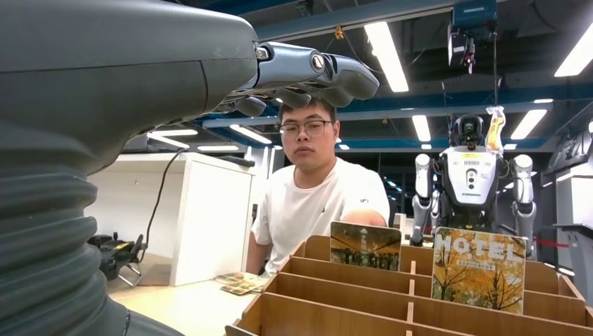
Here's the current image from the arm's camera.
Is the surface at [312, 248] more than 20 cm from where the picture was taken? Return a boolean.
true
